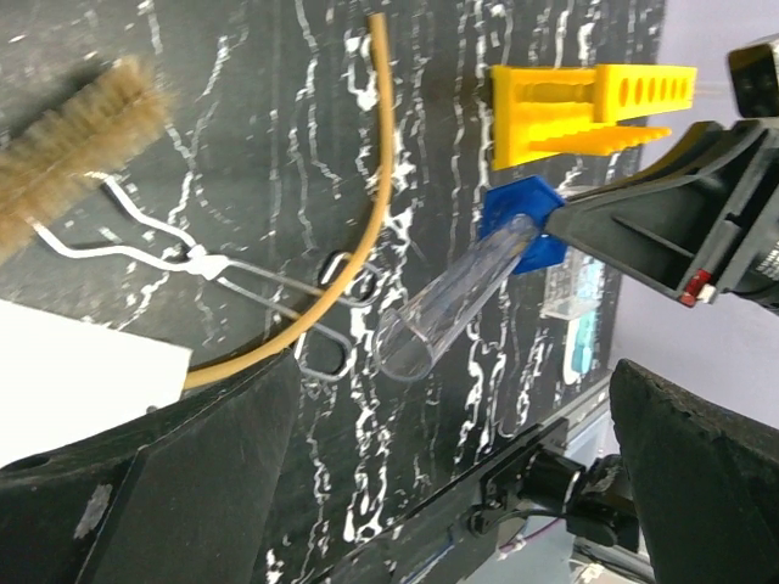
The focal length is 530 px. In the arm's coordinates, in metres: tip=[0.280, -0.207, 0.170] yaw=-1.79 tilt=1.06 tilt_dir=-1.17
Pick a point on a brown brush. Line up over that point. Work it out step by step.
Brown brush: at (21, 189)
Spot straight below the gripper: (167, 268)
Error right in the picture ≈ -0.049 m
Error up in the picture ≈ 0.042 m
Picture right, in the arm's axes = (cos(yaw), sin(yaw)) = (cos(-1.79), sin(-1.79)) = (-0.217, -0.976)
Picture up, in the arm's axes = (-sin(yaw), cos(yaw)) = (0.976, -0.217)
Move = error right * picture right + error up * picture up = -0.049 * (-0.217, -0.976) + 0.042 * (0.976, -0.217) = (0.052, 0.039) m
Target = tip + move = (0.280, -0.207) + (0.052, 0.039) = (0.332, -0.168) m
Length of the move = sqrt(0.052^2 + 0.039^2) = 0.065 m
Lined up to begin with (within 0.02 m)? 0.065 >= 0.02, so no
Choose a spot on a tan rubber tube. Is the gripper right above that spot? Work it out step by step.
Tan rubber tube: at (358, 260)
Spot straight below the gripper: (167, 268)
Error right in the picture ≈ 0.106 m
Error up in the picture ≈ -0.019 m
Picture right, in the arm's axes = (cos(yaw), sin(yaw)) = (cos(-1.79), sin(-1.79)) = (-0.217, -0.976)
Picture up, in the arm's axes = (-sin(yaw), cos(yaw)) = (0.976, -0.217)
Move = error right * picture right + error up * picture up = 0.106 * (-0.217, -0.976) + (-0.019) * (0.976, -0.217) = (-0.042, -0.099) m
Target = tip + move = (0.280, -0.207) + (-0.042, -0.099) = (0.238, -0.306) m
Length of the move = sqrt((-0.042)^2 + (-0.099)^2) = 0.108 m
Lined up (within 0.02 m)? 0.108 >= 0.02, so no
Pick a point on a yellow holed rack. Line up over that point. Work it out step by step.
Yellow holed rack: at (562, 108)
Spot straight below the gripper: (167, 268)
Error right in the picture ≈ 0.302 m
Error up in the picture ≈ 0.066 m
Picture right, in the arm's axes = (cos(yaw), sin(yaw)) = (cos(-1.79), sin(-1.79)) = (-0.217, -0.976)
Picture up, in the arm's axes = (-sin(yaw), cos(yaw)) = (0.976, -0.217)
Move = error right * picture right + error up * picture up = 0.302 * (-0.217, -0.976) + 0.066 * (0.976, -0.217) = (-0.001, -0.309) m
Target = tip + move = (0.280, -0.207) + (-0.001, -0.309) = (0.279, -0.516) m
Length of the move = sqrt((-0.001)^2 + (-0.309)^2) = 0.309 m
Lined up to begin with (within 0.02 m)? 0.309 >= 0.02, so no
